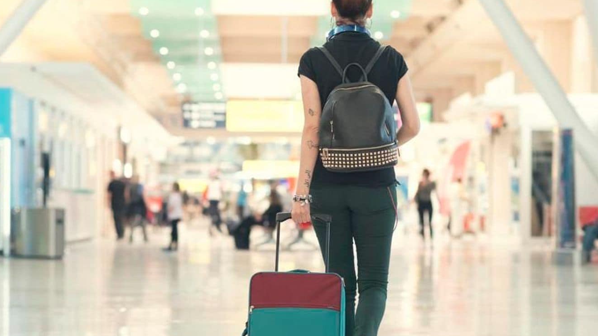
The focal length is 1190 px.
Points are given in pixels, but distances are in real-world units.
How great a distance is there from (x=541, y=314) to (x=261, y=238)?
22756mm

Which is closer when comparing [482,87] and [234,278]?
[234,278]

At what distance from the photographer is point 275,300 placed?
4149 mm

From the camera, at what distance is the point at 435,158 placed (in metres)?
45.2

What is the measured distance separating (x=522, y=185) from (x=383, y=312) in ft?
80.5

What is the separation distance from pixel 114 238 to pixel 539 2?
1368cm

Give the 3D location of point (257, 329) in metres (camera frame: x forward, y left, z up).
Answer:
(4.14, 0.15, -0.56)

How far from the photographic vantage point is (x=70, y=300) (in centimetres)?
1027

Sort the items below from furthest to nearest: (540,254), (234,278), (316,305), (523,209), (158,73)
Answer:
1. (158,73)
2. (523,209)
3. (540,254)
4. (234,278)
5. (316,305)

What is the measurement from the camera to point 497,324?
8.26 metres

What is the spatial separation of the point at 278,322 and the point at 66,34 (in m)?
30.4

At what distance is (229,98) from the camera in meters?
46.8

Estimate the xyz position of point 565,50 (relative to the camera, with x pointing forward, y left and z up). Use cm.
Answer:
(3398, -769, 339)

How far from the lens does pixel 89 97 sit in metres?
30.2

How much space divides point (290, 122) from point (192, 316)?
2799 centimetres

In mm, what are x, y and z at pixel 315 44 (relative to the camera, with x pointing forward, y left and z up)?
(39008, -544, 4078)

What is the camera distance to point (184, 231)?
142 ft

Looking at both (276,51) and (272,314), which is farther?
(276,51)

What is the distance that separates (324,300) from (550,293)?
7780mm

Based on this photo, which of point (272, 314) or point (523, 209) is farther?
point (523, 209)

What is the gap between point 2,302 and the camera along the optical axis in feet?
33.2

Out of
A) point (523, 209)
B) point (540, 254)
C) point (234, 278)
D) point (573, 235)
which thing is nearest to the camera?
point (234, 278)

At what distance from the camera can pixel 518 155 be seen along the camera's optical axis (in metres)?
30.6
